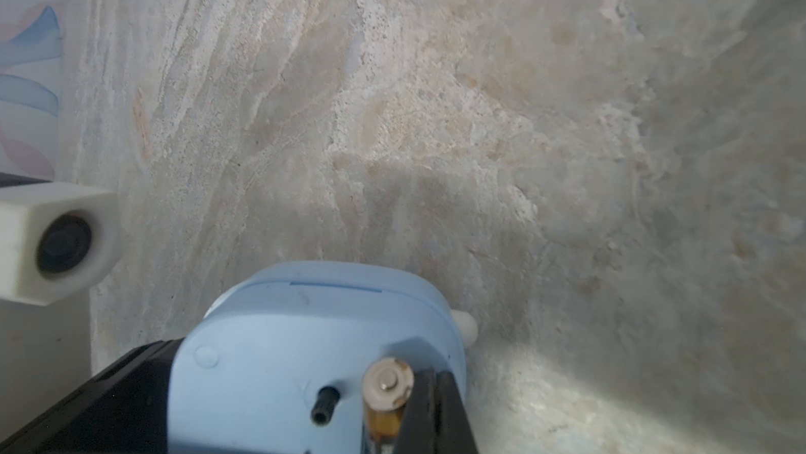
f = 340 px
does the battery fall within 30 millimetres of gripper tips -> yes
